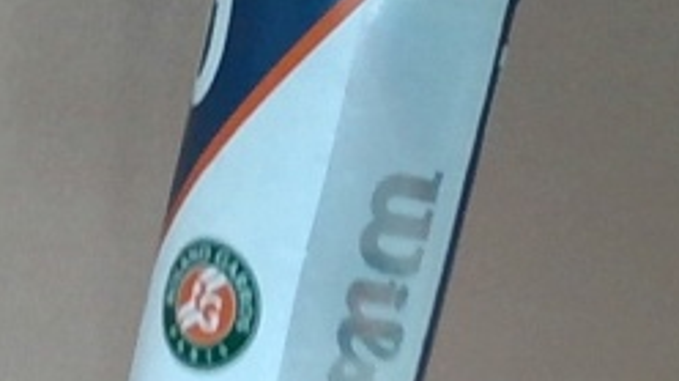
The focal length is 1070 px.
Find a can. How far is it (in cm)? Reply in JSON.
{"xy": [357, 17], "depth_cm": 22.8}
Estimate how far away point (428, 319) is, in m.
0.253
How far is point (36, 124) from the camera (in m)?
0.301
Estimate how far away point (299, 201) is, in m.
0.234
